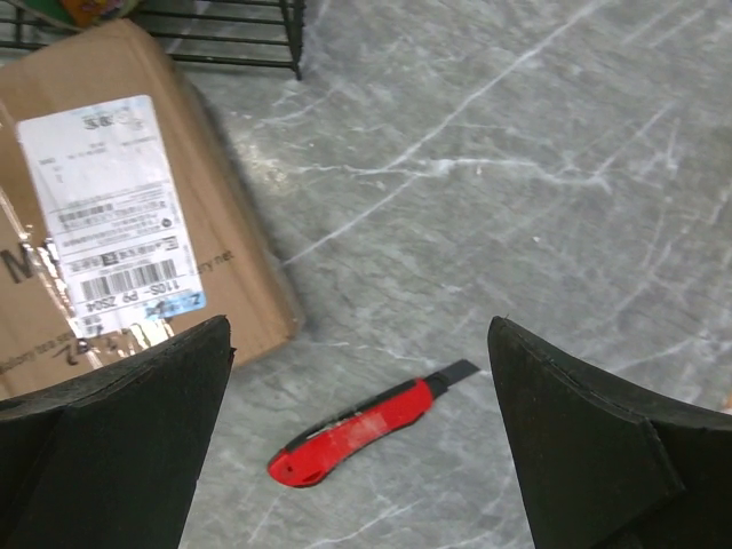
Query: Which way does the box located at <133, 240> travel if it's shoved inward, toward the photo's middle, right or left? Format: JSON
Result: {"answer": "right"}
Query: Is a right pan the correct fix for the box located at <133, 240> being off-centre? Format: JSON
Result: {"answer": "no"}
